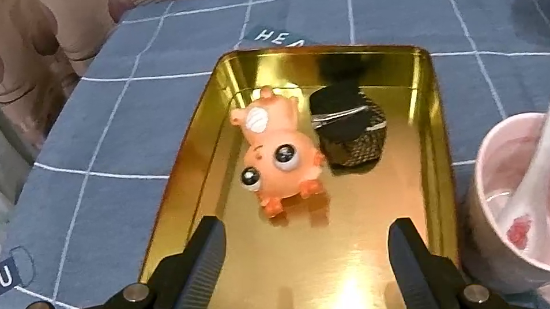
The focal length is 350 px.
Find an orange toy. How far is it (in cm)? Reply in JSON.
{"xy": [284, 163], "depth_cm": 21.8}
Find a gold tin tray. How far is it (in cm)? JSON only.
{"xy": [306, 301], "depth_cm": 20.3}
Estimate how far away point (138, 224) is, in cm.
25.2
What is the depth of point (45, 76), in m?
0.54
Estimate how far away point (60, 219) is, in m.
0.26
